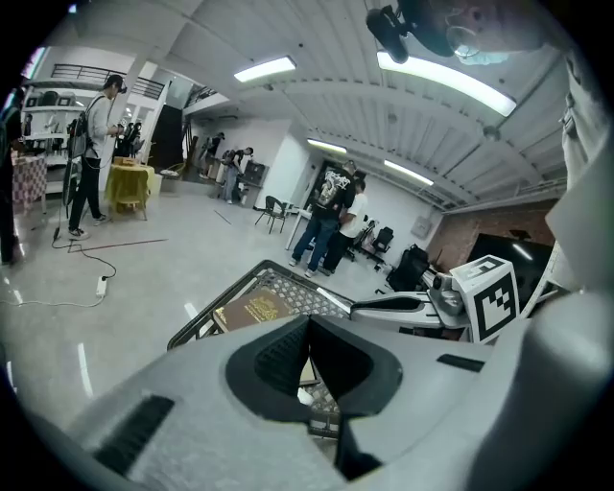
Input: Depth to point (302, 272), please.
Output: 206.2 centimeters
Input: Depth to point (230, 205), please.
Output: 341.1 centimeters
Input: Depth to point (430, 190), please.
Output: 320.9 centimeters
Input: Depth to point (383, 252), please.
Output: 427.2 centimeters
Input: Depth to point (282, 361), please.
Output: 7.2 centimeters
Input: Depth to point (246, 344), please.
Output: 6.2 centimeters
